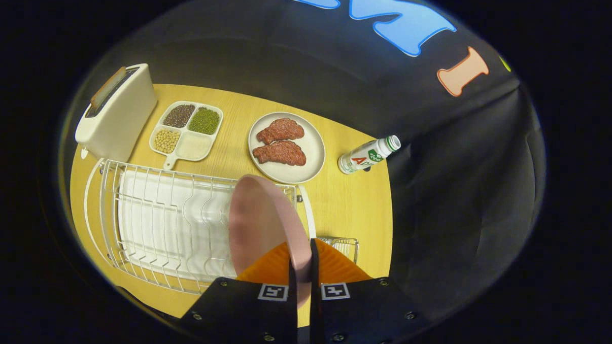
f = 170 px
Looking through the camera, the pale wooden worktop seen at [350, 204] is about 0.465 metres away.
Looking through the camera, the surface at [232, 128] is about 0.366 metres away.
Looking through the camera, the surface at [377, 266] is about 0.423 metres away.
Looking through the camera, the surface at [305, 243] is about 0.106 metres away.
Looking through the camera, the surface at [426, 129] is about 0.573 metres away.
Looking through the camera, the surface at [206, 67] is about 0.304 metres away.
